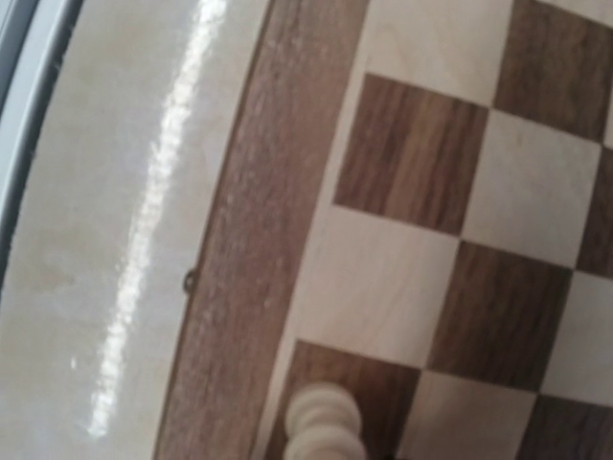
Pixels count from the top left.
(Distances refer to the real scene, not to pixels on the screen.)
[request] How distant is the spot at pixel (46, 70) from the spot at pixel (42, 226)?
[reply] About 46 mm
[request] How far into the scene is the spot at pixel (42, 226), counting from the camera?
[reply] About 131 mm
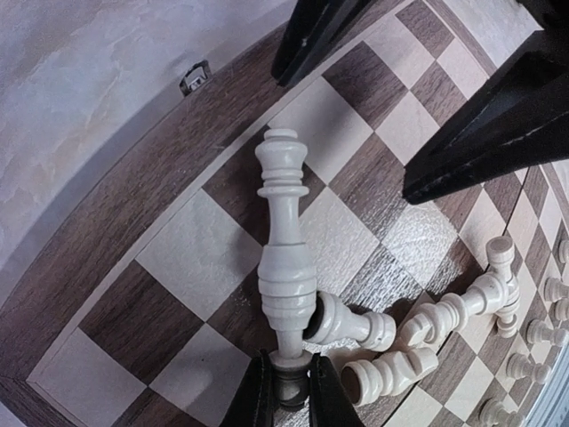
[request] How distant is the spot at pixel (532, 253) from the spot at pixel (369, 153)?
[reply] About 128 mm
[request] How far into the scene is the spot at pixel (178, 315), counting from the camera?
[reply] About 91 mm
